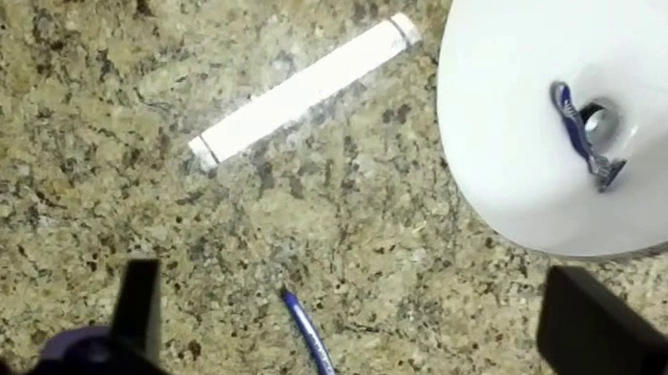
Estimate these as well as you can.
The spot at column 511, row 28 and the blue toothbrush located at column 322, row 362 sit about 11 in from each other.
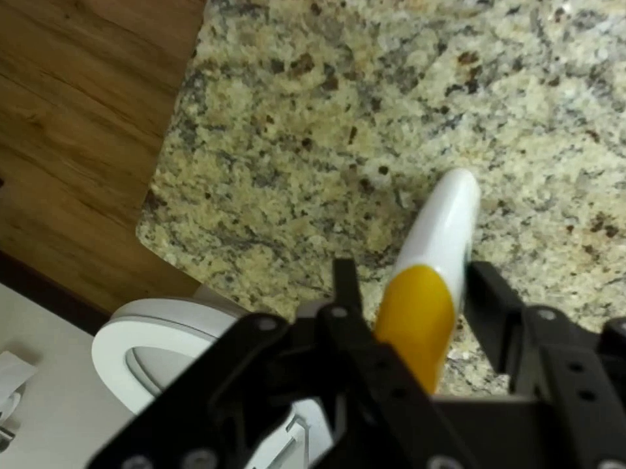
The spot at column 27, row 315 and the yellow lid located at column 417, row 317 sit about 62 in from each other.
